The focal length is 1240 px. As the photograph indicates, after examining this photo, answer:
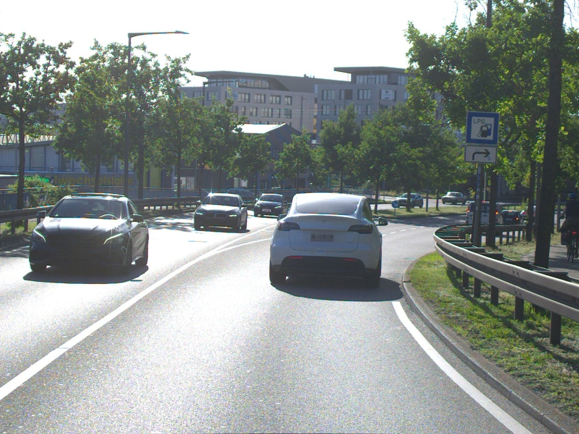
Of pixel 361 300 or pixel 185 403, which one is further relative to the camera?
pixel 361 300

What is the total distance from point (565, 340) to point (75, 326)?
5.58 m

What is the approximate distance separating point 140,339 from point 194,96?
2551 inches

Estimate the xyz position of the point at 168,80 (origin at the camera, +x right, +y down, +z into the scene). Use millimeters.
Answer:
(-6289, -7082, 64407)

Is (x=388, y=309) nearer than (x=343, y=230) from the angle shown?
Yes

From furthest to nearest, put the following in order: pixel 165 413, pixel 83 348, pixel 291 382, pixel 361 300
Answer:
pixel 361 300 → pixel 83 348 → pixel 291 382 → pixel 165 413

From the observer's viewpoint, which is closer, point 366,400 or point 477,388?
point 366,400

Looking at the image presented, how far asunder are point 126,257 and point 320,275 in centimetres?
425

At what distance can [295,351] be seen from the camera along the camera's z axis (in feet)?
40.3

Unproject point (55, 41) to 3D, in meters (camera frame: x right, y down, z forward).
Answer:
(-7.48, -5.57, 39.62)

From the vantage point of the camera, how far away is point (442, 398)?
32.1 ft

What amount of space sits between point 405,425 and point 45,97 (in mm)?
31696

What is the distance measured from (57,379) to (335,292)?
10.5m

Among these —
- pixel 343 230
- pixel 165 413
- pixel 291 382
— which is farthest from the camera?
pixel 343 230

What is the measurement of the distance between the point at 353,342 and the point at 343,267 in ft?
22.7

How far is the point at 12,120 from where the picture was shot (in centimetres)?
3724

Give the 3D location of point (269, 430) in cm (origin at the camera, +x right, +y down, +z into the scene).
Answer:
(-13, 139, 813)

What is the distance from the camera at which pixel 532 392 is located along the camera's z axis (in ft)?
31.5

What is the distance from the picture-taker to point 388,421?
861cm

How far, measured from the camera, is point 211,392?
9712 millimetres

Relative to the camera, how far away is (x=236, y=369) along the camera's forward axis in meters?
11.0

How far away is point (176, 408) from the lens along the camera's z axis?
8.94m

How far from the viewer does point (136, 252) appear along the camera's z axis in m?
22.9
